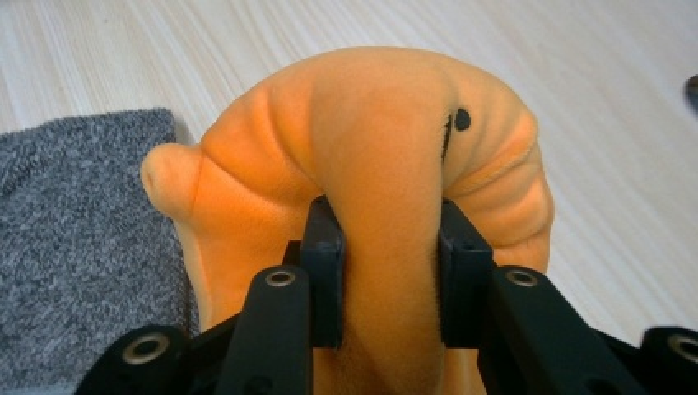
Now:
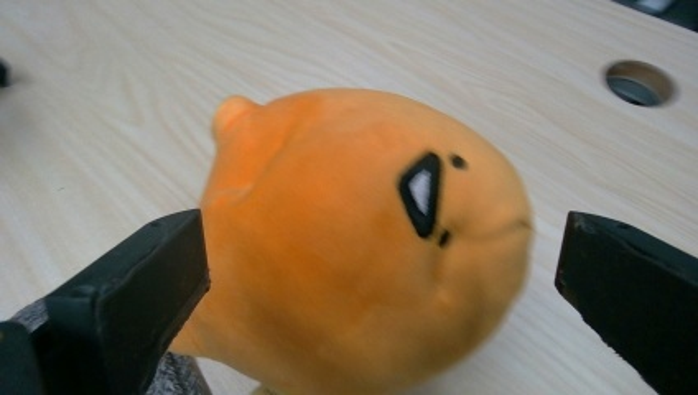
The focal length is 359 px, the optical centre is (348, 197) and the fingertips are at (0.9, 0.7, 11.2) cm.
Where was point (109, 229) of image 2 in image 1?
[145, 76]
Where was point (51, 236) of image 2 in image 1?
[87, 64]
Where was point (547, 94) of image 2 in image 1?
[621, 85]
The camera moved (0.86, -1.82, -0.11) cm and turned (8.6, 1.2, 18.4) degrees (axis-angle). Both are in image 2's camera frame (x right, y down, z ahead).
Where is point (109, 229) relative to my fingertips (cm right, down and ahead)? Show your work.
In image 1: (145, 76)
Lens distortion: small
Without the rotation = (145, 76) rotated by (-8.6, -1.2, -18.4) degrees = (121, 201)
Shift in y = 201 - 229 = -28 px
Pixels from centre = 201 - 197 = 4 px
Depth = (focal length * move down - pixels from centre * move ahead) / shift = (359 * (-1.82) - 4 * (-0.11)) / (-28) = (-653.38 - (-0.44)) / (-28) = -652.94 / (-28) = 23.3 cm
Right of the camera: about -15.7 cm
Down from the camera: about 2.1 cm
Offset = (right, down, depth) - fingertips = (-15.7, 2.1, 23.3) - (0.9, 0.7, 11.2) = (-16.6, 1.4, 12.1) cm
If I closed now, would that point be between the fingertips? no
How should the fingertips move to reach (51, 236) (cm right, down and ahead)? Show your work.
In image 1: (87, 64)
Lens distortion: small
Without the rotation = (87, 64) rotated by (-8.6, -1.2, -18.4) degrees = (62, 208)
Shift in y = 208 - 236 = -28 px
Pixels from centre = 208 - 197 = 11 px
Depth = (focal length * move down - pixels from centre * move ahead) / shift = (359 * (-1.82) - 11 * (-0.11)) / (-28) = (-653.38 - (-1.21)) / (-28) = -652.17 / (-28) = 23.3 cm
Right of the camera: about -19.5 cm
Down from the camera: about 2.6 cm
Offset = (right, down, depth) - fingertips = (-19.5, 2.6, 23.3) - (0.9, 0.7, 11.2) = (-20.4, 1.9, 12.1) cm
If I closed now, would that point be between the fingertips? no
